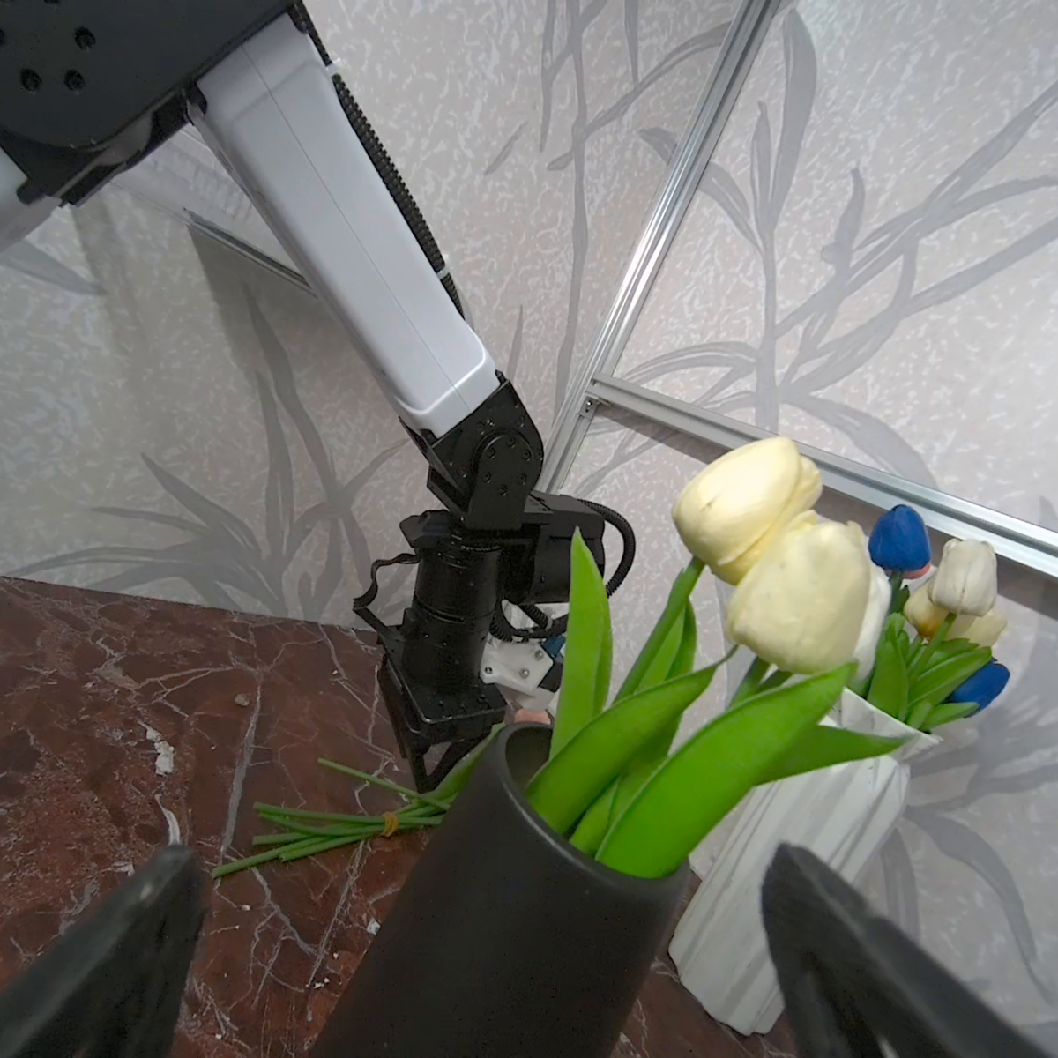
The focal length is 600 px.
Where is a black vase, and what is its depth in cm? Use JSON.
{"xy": [517, 942], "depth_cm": 16.8}
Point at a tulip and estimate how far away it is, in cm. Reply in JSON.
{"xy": [753, 494], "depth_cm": 17.8}
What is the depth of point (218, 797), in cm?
41.4
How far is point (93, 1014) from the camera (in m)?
0.07
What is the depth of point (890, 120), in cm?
63.0
